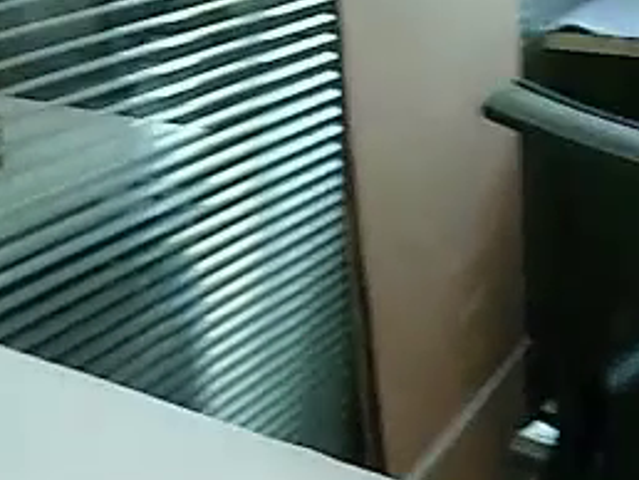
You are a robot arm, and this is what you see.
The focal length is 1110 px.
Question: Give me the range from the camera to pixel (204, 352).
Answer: Approx. 4.3 feet.

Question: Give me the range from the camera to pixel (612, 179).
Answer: Approx. 1.9 feet.

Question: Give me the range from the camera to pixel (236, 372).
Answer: Approx. 4.5 feet.

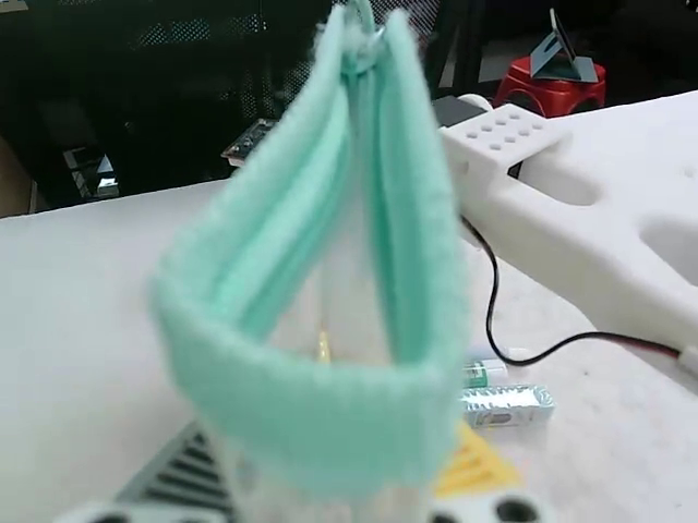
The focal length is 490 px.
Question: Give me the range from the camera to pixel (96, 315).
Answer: Approx. 1.2 feet.

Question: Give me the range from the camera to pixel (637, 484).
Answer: Approx. 0.8 feet.

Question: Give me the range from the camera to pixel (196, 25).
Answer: Approx. 1.6 feet.

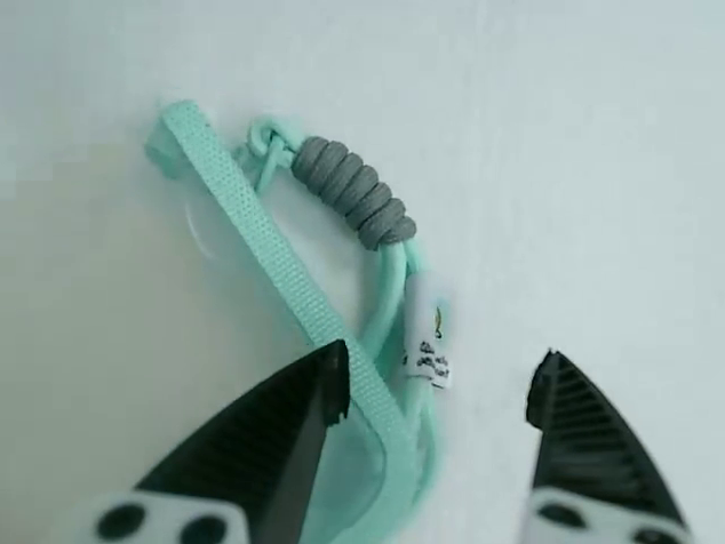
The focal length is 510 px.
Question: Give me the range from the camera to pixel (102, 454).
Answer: Approx. 0.5 feet.

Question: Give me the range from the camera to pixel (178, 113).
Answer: Approx. 0.6 feet.

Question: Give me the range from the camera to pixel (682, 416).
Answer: Approx. 0.6 feet.

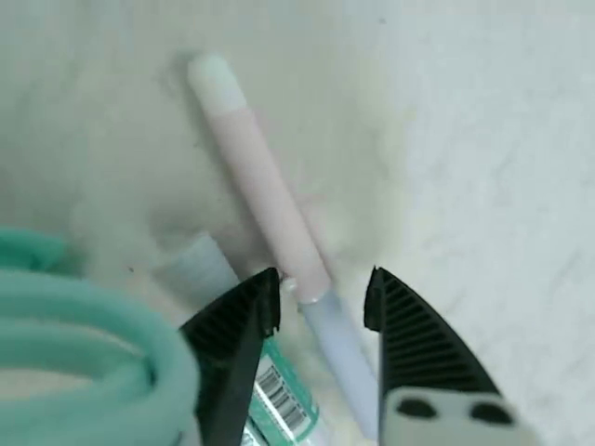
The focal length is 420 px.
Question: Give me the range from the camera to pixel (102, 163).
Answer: Approx. 0.4 feet.

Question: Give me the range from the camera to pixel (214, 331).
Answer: Approx. 0.3 feet.

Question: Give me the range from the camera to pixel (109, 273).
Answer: Approx. 0.5 feet.

